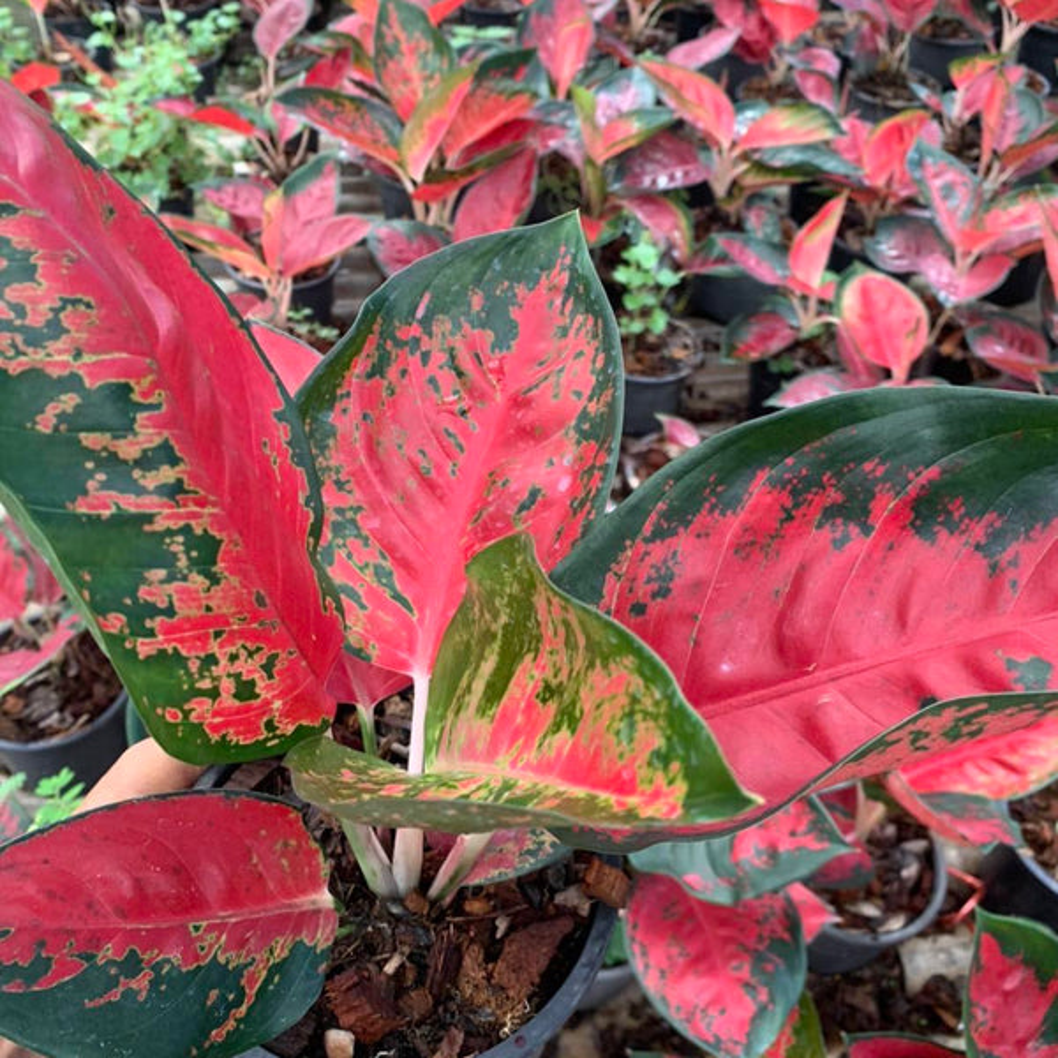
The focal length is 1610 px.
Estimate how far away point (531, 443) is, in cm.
53.9
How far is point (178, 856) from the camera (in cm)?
52.2
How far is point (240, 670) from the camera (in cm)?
49.6
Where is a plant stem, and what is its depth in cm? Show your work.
Location: (415, 767)
Edge pixels: (404, 894), (422, 674)
Size in pixels = sqrt((422 - 404)**2 + (894 - 674)**2) = 221 px
True size ~ 8.0 cm
Depth = focal length * true size / size in pixels = 1610 * 8.0 / 221 = 58.3 cm
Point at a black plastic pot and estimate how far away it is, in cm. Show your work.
Location: (873, 944)
Edge pixels: (812, 970), (946, 886)
Size in pixels = sqrt((946 - 812)**2 + (970 - 886)**2) = 158 px
True size ~ 8.8 cm
Depth = focal length * true size / size in pixels = 1610 * 8.8 / 158 = 89.7 cm
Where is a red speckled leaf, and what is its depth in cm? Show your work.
Location: (533, 725)
Edge pixels: (290, 753), (699, 722)
Size in pixels = sqrt((699 - 290)**2 + (753 - 722)**2) = 410 px
True size ~ 11.3 cm
Depth = focal length * true size / size in pixels = 1610 * 11.3 / 410 = 44.4 cm
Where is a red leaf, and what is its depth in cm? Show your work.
Location: (459, 429)
Edge pixels: (360, 648), (558, 221)
Size in pixels = sqrt((558 - 360)**2 + (648 - 221)**2) = 471 px
True size ~ 15.8 cm
Depth = focal length * true size / size in pixels = 1610 * 15.8 / 471 = 54.0 cm
